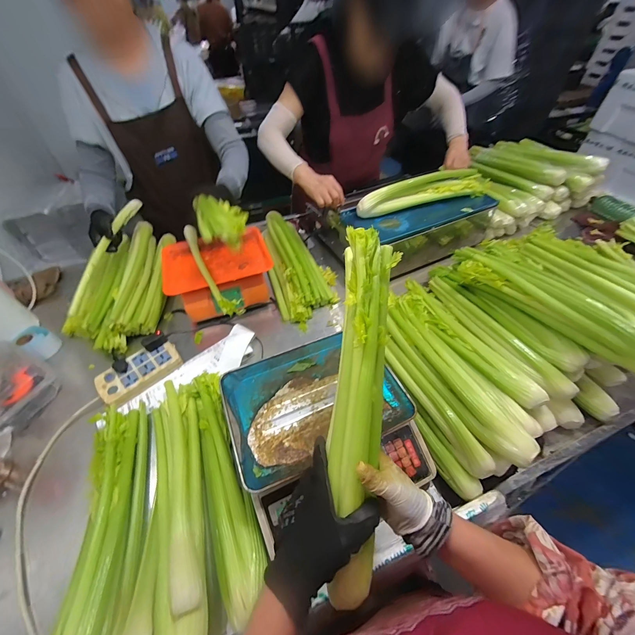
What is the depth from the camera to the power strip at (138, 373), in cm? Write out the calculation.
Edges: (99, 396), (176, 349)
Actual size across the line of sight ≈ 22.4 cm
Size in pixels = √((176 − 99)² + (396 − 349)²) = 90 px
Focal length ≈ 290 px
Depth = focal length × actual size / size in pixels = 290 × 22.4 / 90 = 72.2 cm
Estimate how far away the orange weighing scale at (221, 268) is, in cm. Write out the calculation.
Edges: (162, 287), (273, 261)
Actual size across the line of sight ≈ 34.6 cm
Size in pixels = √((273 − 162)² + (287 − 261)²) = 114 px
Depth = focal length × actual size / size in pixels = 290 × 34.6 / 114 = 88.0 cm
